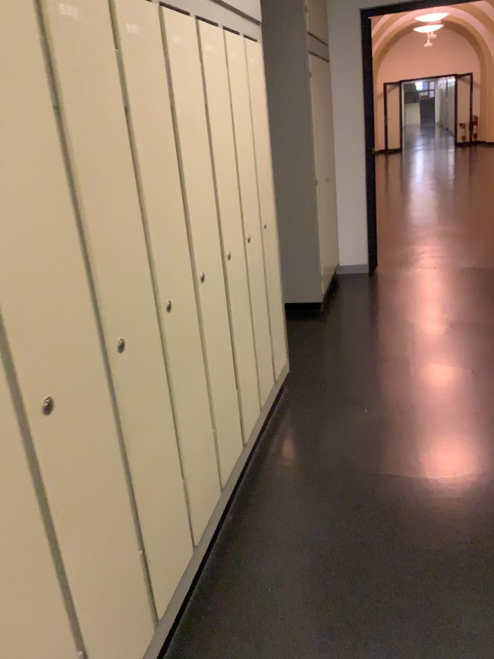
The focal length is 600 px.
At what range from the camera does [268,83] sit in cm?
400

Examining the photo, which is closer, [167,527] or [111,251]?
[111,251]

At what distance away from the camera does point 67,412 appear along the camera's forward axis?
119cm

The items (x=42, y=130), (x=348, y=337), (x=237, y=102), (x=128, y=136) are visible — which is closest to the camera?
(x=42, y=130)

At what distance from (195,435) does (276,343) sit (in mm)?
1228

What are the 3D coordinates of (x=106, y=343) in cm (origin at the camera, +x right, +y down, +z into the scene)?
(-32, 3, 136)

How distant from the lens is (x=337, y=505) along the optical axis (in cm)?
232

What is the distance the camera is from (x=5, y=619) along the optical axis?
3.29ft

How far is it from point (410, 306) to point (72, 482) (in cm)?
373

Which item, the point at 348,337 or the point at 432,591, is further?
the point at 348,337

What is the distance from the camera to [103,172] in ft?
4.42

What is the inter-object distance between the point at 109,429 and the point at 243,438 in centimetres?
119

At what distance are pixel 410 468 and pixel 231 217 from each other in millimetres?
1271

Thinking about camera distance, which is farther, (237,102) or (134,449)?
(237,102)

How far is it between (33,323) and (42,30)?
552mm

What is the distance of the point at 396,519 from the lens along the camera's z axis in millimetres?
2200

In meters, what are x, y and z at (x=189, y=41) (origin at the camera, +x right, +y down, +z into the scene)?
(-0.18, -0.91, 1.89)

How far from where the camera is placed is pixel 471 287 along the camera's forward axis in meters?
4.85

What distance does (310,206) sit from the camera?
4.58 metres

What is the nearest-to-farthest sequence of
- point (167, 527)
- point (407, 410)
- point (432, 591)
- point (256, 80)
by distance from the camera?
1. point (167, 527)
2. point (432, 591)
3. point (256, 80)
4. point (407, 410)

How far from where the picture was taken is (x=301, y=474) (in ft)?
8.36

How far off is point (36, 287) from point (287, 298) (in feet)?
12.1

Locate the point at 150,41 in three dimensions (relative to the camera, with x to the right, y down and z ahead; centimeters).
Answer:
(-26, -77, 159)
